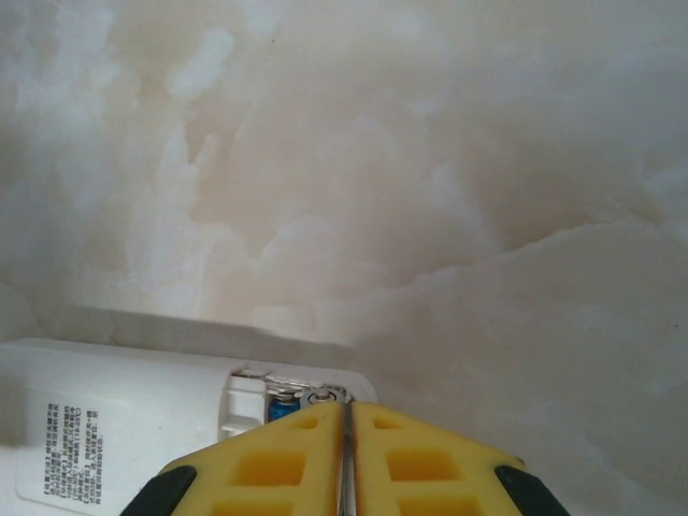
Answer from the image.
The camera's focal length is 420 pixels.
Quick one: depth of the point at (649, 210)? (in mm)
Answer:
89
How far into the scene is the point at (159, 297), counting from the camera? (in mm)
Answer:
132
In terms of distance to the camera, which is greater: the point at (573, 216) or the point at (16, 317)?
Answer:
point at (16, 317)
How distant is the point at (280, 355) from the point at (684, 260)? (in mm)
Answer:
97
